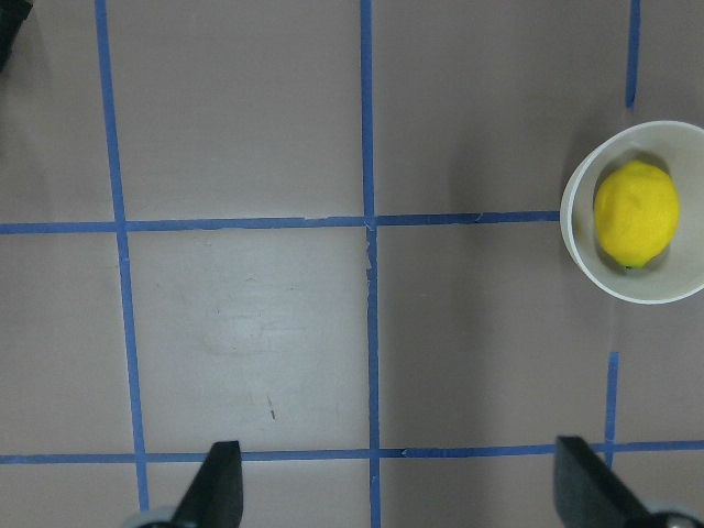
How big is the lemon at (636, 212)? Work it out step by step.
Physical span ≈ 9.4 cm
Endpoints: (636, 161), (636, 267)
Span in the image = 267 - 161 = 106 px
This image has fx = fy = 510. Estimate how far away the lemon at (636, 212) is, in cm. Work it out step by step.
Depth = focal length · physical span / span in the image = 510 · 9.4 / 106 = 45.2 cm
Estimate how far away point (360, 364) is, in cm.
51.2
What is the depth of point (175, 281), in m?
0.50
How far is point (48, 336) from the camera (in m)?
0.51
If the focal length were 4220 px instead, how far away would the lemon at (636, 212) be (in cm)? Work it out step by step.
Depth = focal length · physical span / span in the image = 4220 · 9.4 / 106 = 374.2 cm
